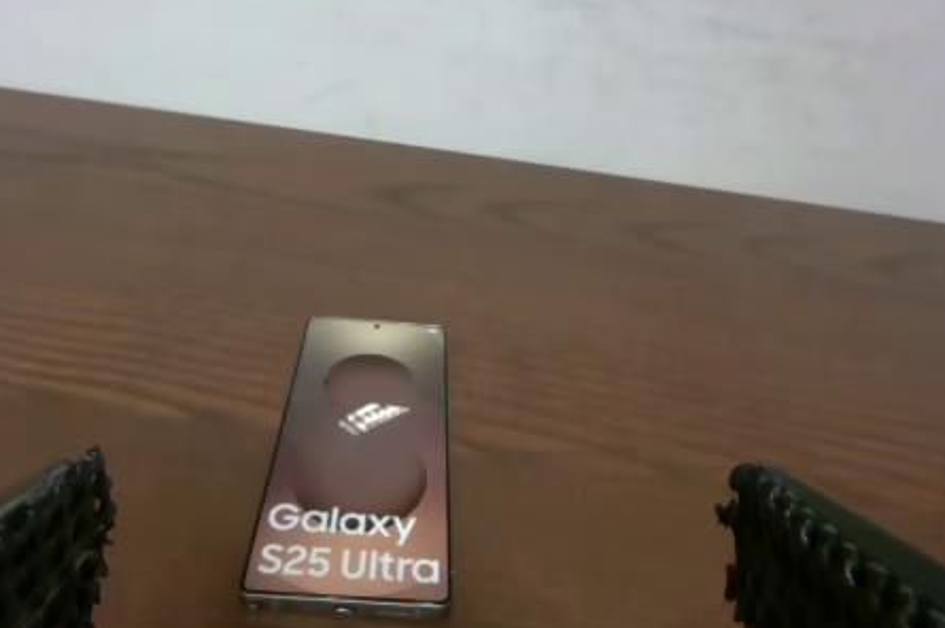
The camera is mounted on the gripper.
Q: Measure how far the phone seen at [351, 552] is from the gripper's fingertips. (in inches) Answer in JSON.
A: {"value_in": 7.2}
